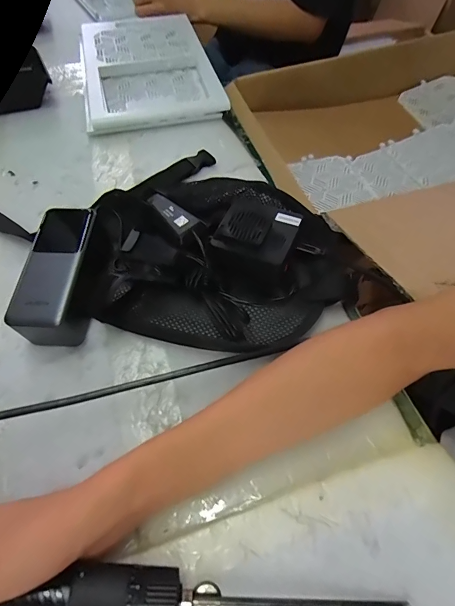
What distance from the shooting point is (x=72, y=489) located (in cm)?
23.6

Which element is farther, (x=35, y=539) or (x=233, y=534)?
(x=233, y=534)

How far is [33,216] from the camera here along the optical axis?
0.45 m

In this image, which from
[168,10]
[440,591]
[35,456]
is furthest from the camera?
[168,10]

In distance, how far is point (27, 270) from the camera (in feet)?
1.10

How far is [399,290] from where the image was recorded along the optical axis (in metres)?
0.35

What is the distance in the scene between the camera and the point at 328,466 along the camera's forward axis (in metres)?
0.29

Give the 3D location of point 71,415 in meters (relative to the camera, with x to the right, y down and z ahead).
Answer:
(-0.136, 0.097, 0.321)

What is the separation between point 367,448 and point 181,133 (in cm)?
47.7

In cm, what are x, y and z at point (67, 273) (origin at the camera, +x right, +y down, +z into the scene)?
(-14.3, -2.6, 33.0)

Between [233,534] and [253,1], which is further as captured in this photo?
[253,1]

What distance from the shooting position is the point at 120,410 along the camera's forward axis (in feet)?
1.06

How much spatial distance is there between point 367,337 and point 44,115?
0.59 meters

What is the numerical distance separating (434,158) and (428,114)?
0.27 m

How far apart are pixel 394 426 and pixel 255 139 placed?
0.48 m

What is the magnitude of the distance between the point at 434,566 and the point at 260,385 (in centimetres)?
16.8

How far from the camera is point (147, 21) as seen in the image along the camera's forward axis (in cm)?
73.4

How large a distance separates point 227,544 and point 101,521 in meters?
0.09

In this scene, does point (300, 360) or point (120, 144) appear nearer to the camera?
point (300, 360)

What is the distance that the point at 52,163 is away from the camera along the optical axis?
51.3 cm

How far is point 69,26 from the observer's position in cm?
77.9

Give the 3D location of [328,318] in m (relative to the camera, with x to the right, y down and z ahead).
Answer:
(0.100, 0.015, 0.367)

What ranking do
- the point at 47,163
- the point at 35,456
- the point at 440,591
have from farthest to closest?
the point at 47,163 → the point at 35,456 → the point at 440,591
